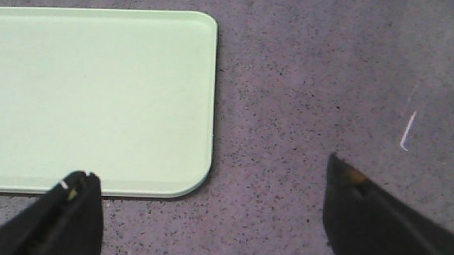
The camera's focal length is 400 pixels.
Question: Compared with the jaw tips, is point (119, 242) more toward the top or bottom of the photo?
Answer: bottom

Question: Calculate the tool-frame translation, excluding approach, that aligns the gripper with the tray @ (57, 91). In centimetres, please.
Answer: left by 15.1 centimetres and down by 7.6 centimetres

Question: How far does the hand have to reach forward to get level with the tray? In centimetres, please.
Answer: 27.8 centimetres

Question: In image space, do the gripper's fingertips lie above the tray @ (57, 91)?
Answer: no

